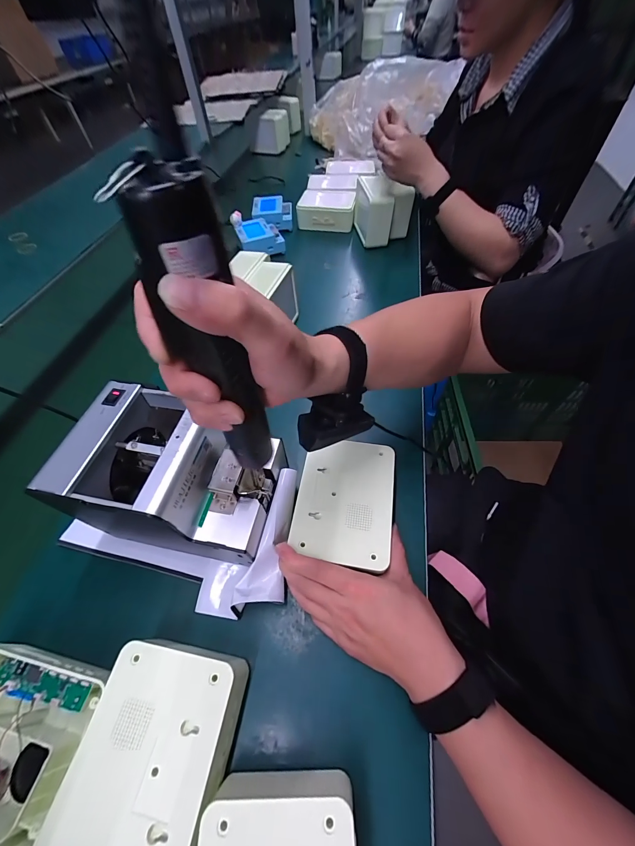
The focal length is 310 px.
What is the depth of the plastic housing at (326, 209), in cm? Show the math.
Endpoints: (295, 210), (354, 210)
Actual span ≈ 15.3 cm
Span in pixels = 354 − 295 = 59 px
Distance from the camera = focal length × actual span / span in pixels = 310 × 15.3 / 59 = 80.4 cm
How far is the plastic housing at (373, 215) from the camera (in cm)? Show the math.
Endpoints: (378, 174), (373, 248)
Actual span ≈ 17.5 cm
Span in pixels = √((378 − 373)² + (248 − 174)²) = 74 px
Distance from the camera = focal length × actual span / span in pixels = 310 × 17.5 / 74 = 73.3 cm
